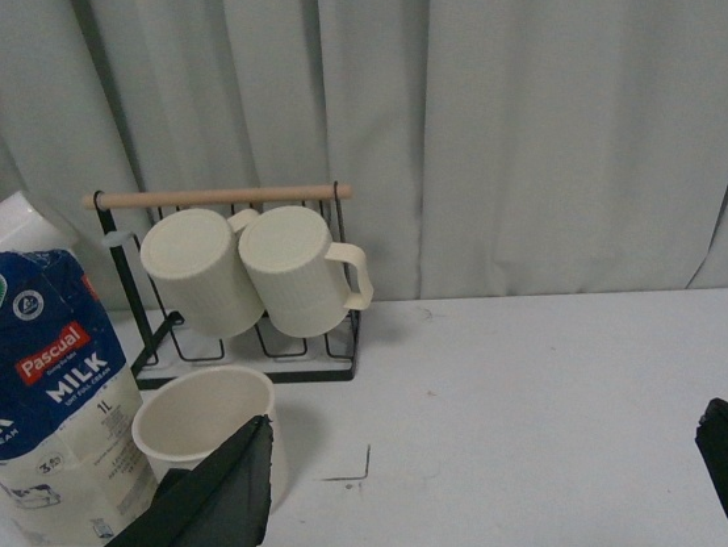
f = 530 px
What is the separation between the fingertips and the cup at 188,251? Answer: 14.9 inches.
Please report the left/right offset of the small white mug at 293,261 from the gripper. Answer: Left 4.3 inches.
how much further forward from the gripper tips to the small white mug at 293,261 Answer: 11.8 inches.
